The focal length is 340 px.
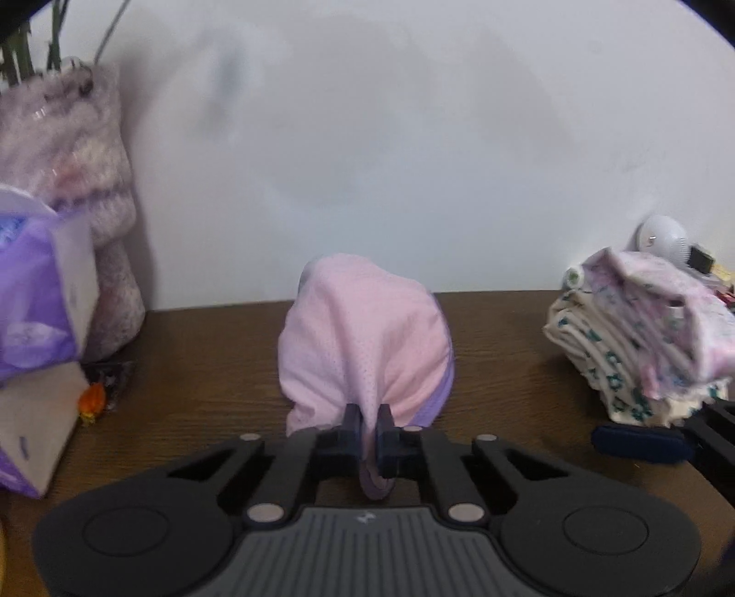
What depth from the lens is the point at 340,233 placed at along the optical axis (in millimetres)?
304

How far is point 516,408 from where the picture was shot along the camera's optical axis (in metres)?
0.20

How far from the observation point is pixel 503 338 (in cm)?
26.9

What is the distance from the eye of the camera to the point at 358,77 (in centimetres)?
23.1

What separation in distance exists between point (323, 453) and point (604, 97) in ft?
1.48

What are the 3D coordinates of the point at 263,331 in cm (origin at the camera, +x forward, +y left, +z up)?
(26.8, 8.4, 0.1)

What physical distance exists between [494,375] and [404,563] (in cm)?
20.1

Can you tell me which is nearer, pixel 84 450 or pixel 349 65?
pixel 84 450

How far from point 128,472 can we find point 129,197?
206 mm

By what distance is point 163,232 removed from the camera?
0.27 meters

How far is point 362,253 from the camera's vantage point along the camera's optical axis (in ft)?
1.04

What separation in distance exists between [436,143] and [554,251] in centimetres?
19.0

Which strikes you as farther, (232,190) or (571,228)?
(571,228)

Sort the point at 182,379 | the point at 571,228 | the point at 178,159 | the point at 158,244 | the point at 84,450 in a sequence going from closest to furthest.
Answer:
1. the point at 84,450
2. the point at 182,379
3. the point at 178,159
4. the point at 158,244
5. the point at 571,228

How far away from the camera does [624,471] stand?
15.0 cm

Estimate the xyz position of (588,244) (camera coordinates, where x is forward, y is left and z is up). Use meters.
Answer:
(0.352, -0.275, 0.109)

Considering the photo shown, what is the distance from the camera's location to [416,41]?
217 millimetres

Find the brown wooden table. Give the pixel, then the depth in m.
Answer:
(207, 368), 0.226 m
